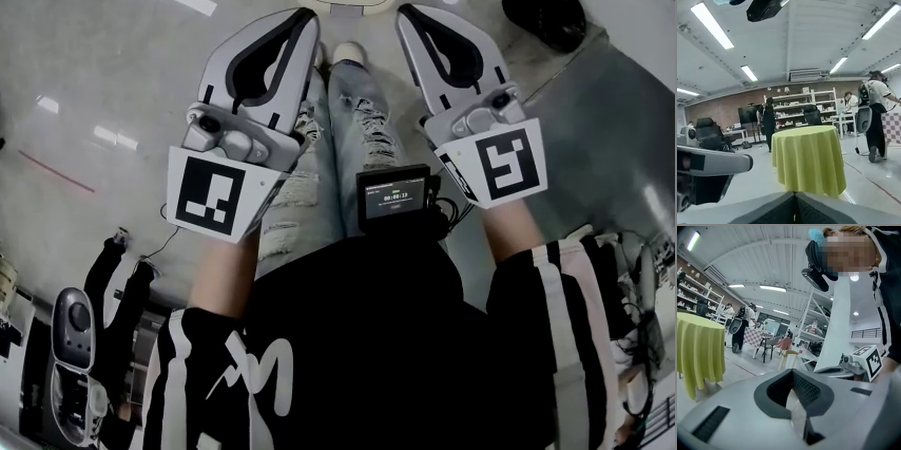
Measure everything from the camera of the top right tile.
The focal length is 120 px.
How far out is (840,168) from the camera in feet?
2.691

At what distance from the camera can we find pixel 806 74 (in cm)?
505.5

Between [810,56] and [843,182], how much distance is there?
4096 mm

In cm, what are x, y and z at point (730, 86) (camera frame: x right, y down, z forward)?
(-278.2, -129.8, 550.4)

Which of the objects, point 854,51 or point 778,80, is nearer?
point 854,51

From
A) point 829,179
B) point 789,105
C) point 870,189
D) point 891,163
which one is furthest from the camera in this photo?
point 789,105

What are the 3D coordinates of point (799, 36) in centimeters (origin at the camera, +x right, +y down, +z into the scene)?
(23.7, -198.9, 295.1)

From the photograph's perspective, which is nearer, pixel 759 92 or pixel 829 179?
pixel 829 179

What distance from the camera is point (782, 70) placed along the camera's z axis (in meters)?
4.844

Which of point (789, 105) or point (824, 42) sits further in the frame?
point (789, 105)

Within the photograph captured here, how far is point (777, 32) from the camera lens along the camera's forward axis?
2.696m

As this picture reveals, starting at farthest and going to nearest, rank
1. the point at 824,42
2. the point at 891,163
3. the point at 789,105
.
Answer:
1. the point at 789,105
2. the point at 824,42
3. the point at 891,163

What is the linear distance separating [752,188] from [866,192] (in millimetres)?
1426

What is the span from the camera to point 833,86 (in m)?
5.448

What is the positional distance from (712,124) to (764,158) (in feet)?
4.745

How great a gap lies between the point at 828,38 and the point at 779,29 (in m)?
1.362

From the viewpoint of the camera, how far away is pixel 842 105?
5.002 m

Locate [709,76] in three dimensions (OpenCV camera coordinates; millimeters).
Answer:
(-2936, -1433, 4052)

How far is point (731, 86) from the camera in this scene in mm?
5513

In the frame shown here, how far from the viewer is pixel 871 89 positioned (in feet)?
5.544

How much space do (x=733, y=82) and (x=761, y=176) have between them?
4659mm

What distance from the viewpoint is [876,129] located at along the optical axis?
1.575m

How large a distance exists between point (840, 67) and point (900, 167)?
4884mm
